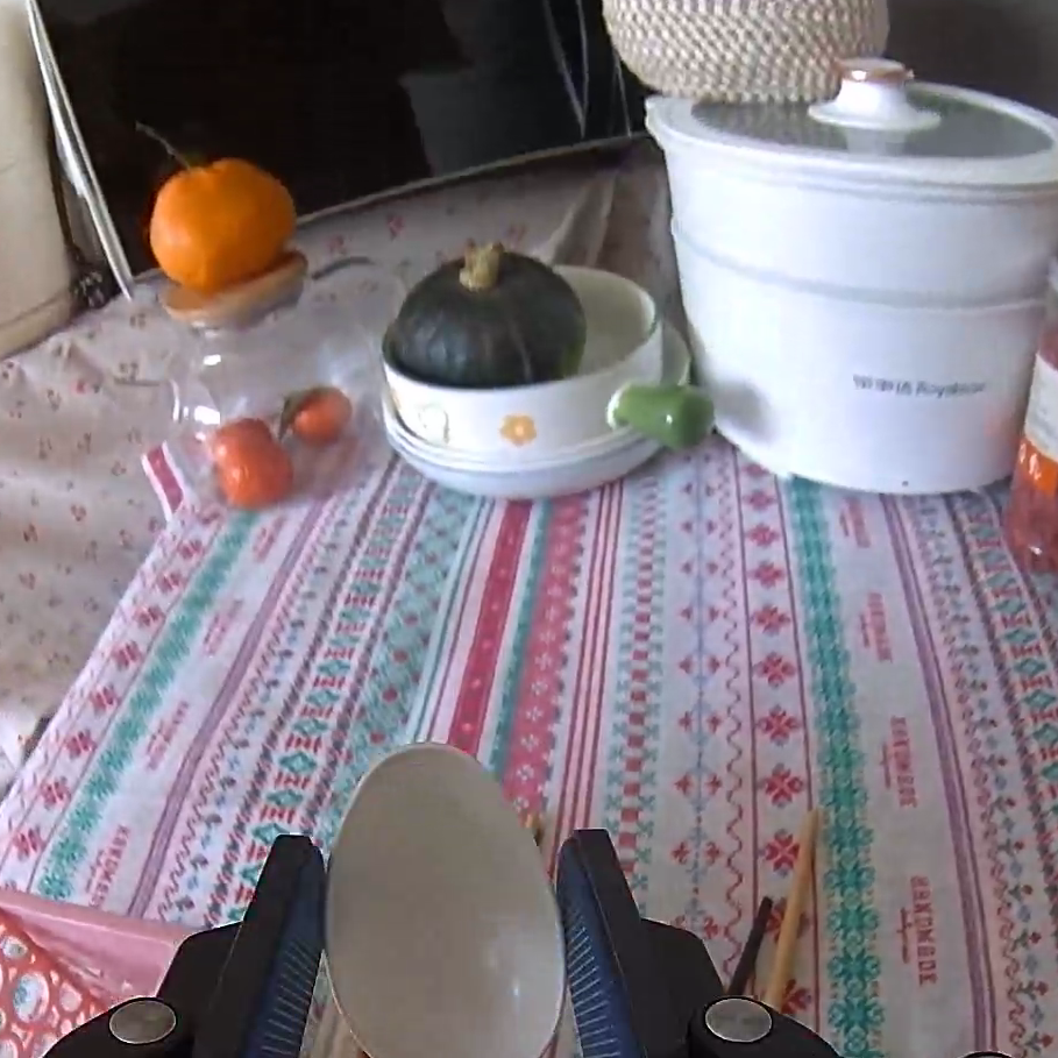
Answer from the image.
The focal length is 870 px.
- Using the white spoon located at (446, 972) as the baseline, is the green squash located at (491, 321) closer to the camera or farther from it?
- farther
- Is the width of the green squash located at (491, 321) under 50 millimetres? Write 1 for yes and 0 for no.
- 0
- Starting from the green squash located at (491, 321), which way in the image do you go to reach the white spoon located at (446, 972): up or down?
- down
